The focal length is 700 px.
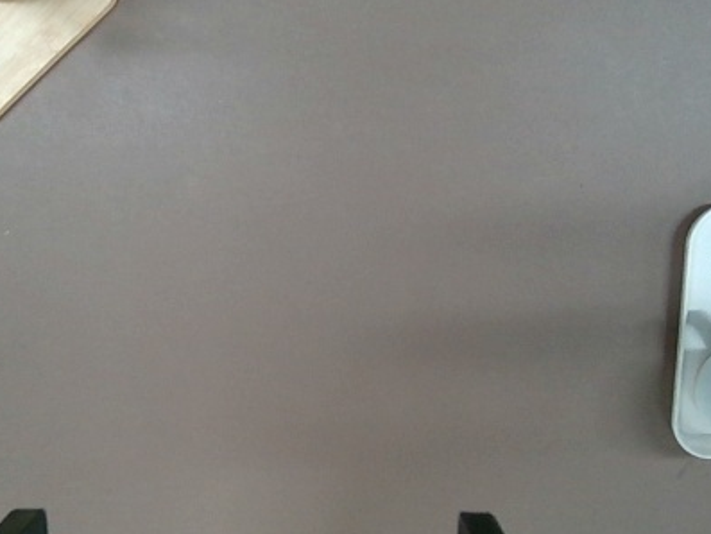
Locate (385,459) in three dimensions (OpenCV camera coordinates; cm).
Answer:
(2.6, 17.1, 61.5)

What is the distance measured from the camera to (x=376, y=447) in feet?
2.01

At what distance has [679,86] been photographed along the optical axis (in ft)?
1.89

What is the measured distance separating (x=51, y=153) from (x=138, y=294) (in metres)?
0.14

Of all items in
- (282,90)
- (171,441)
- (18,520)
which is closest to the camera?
(18,520)

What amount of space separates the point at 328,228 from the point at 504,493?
284mm

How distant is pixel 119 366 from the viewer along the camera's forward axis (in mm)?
592

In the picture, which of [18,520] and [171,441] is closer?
[18,520]

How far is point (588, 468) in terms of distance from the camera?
0.62 meters

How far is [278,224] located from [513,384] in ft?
0.80

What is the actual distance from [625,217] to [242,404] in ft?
1.18

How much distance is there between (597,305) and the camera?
601 millimetres

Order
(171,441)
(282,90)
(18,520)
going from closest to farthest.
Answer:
(18,520) < (282,90) < (171,441)

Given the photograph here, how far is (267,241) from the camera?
58.0 cm

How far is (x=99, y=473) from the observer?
1.991ft

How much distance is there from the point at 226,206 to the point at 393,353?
189mm

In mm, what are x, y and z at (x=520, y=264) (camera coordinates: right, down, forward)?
(136, -2, 593)

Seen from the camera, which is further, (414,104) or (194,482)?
(194,482)

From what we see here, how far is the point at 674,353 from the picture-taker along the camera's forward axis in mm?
611

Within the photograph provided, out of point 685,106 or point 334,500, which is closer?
point 685,106

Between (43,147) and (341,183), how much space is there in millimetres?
249

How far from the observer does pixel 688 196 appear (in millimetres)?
590

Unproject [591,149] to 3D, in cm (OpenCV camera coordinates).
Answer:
(19.0, -9.4, 58.0)
